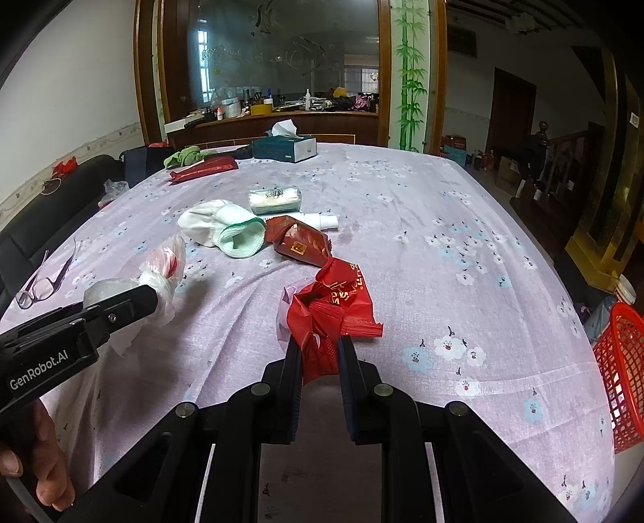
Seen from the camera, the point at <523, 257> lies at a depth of 236 millimetres.
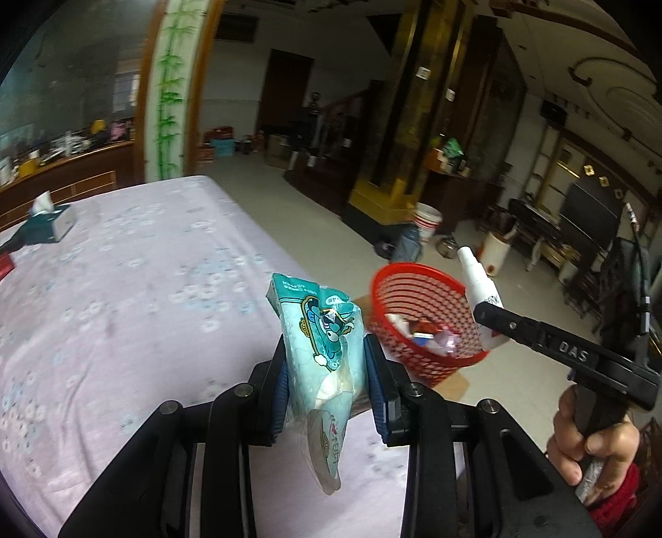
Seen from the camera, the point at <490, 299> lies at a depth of 182 millimetres.
